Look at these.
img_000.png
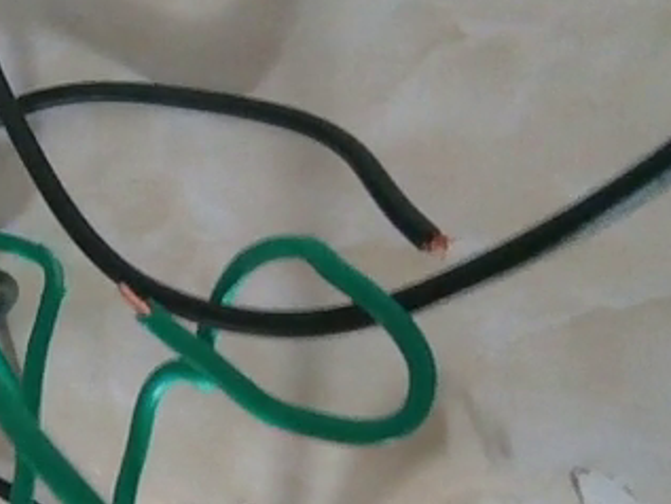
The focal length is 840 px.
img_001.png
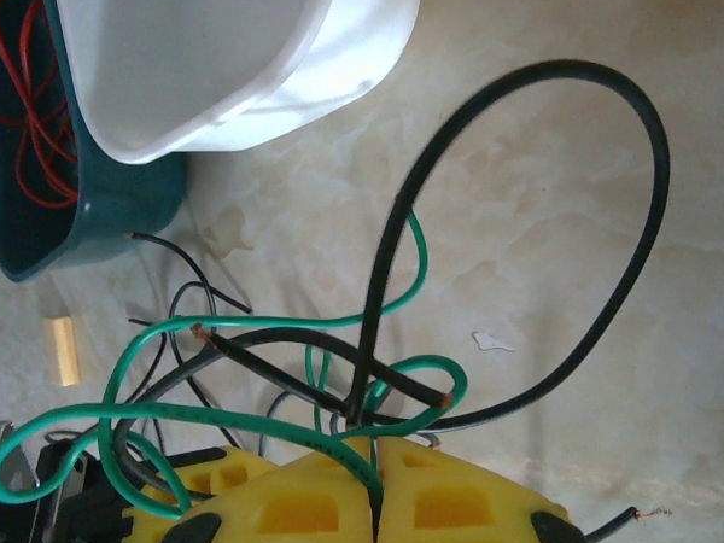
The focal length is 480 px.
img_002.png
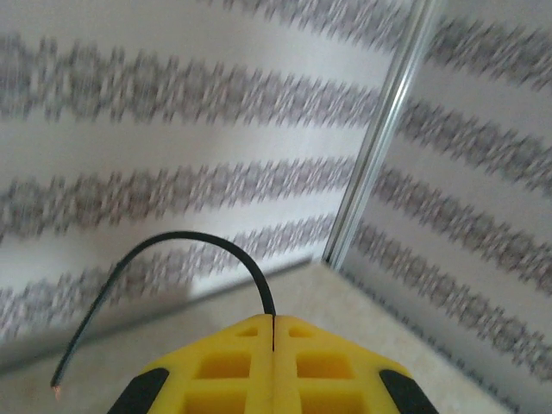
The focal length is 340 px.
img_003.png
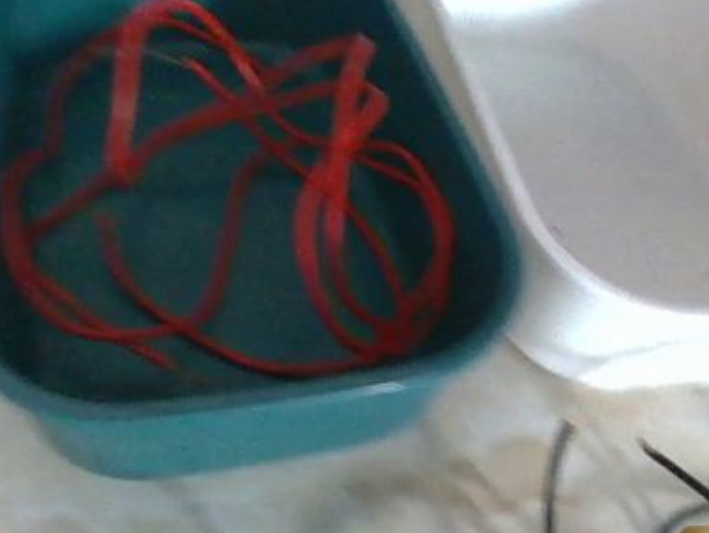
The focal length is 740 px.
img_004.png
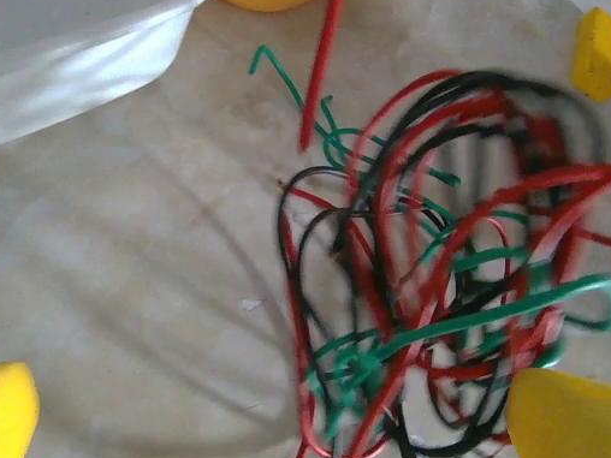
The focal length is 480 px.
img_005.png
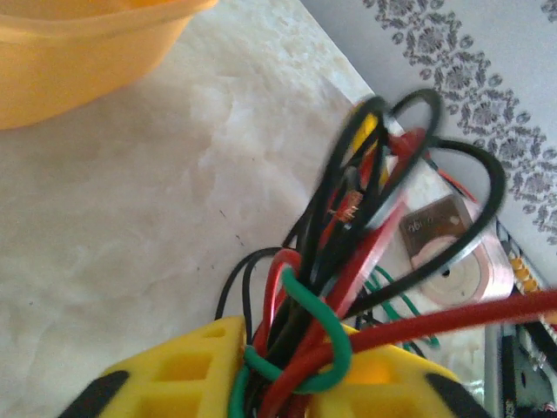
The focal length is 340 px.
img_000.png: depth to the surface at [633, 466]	0.118 m
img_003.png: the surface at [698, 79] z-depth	0.377 m
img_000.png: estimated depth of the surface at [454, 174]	0.119 m
